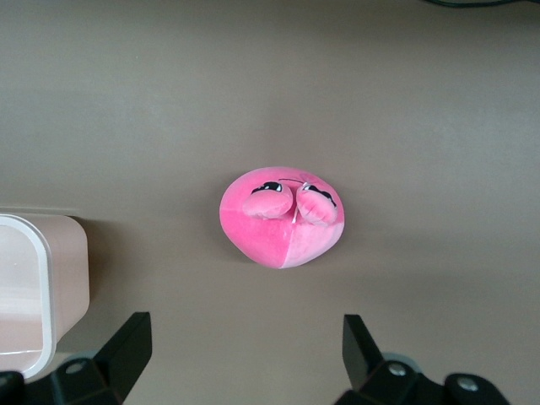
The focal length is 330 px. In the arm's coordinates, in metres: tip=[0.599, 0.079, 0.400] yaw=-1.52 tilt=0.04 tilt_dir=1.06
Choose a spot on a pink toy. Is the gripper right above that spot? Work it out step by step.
Pink toy: pixel (305, 221)
Where the gripper would land: (269, 231)
Gap right in the picture ≈ 0.046 m
Gap up in the picture ≈ 0.014 m
Picture right, in the arm's axes = (cos(yaw), sin(yaw)) = (cos(-1.52), sin(-1.52)) = (0.051, -0.999)
Picture up, in the arm's axes = (-sin(yaw), cos(yaw)) = (0.999, 0.051)
Move = gap right × picture right + gap up × picture up = 0.046 × (0.051, -0.999) + 0.014 × (0.999, 0.051) = (0.016, -0.045) m
Goal = tip + move = (0.599, 0.079) + (0.016, -0.045) = (0.615, 0.034) m
Length of the move = √(0.016² + (-0.045)²) = 0.048 m
Lined up (within 0.02 m)? 0.048 ≥ 0.02, so no
